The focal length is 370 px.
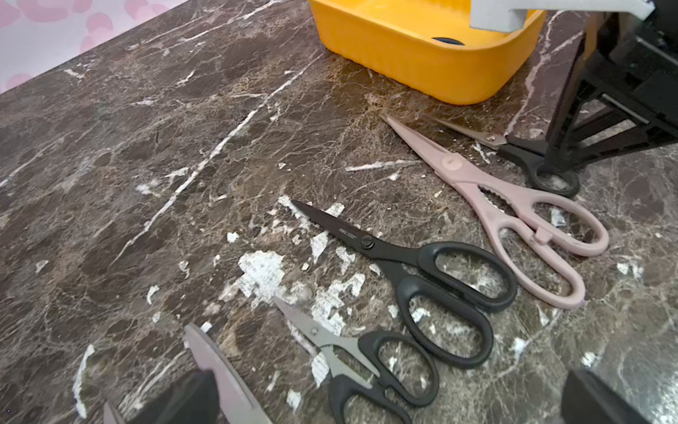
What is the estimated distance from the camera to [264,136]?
350 millimetres

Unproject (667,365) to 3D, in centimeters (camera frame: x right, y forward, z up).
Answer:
(18.1, 18.4, -7.9)

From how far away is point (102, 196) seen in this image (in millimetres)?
344

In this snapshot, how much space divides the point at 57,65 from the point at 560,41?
0.606 metres

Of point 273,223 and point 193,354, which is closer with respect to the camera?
point 193,354

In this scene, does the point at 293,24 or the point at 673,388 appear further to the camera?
the point at 293,24

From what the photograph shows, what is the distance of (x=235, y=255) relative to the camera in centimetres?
28.2

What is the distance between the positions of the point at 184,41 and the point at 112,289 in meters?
0.322

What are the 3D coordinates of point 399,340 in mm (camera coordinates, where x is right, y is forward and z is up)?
(37, 222, -72)

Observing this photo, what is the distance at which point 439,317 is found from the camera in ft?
0.742

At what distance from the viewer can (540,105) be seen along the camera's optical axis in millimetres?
308

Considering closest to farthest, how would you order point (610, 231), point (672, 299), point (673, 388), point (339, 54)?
1. point (673, 388)
2. point (672, 299)
3. point (610, 231)
4. point (339, 54)

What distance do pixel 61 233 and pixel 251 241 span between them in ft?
0.529

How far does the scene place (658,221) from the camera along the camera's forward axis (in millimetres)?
227

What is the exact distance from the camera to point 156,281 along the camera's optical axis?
0.284 meters

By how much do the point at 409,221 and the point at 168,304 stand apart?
0.173 m

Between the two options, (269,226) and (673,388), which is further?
(269,226)

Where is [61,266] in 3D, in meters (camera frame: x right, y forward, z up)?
(-0.204, 0.308, -0.036)

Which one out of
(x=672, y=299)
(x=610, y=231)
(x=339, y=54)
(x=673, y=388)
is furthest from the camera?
(x=339, y=54)

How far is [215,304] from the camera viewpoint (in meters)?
0.263

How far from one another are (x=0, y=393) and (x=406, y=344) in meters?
0.247

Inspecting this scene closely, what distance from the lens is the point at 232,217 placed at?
303mm

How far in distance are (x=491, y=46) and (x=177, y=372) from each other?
0.984 ft
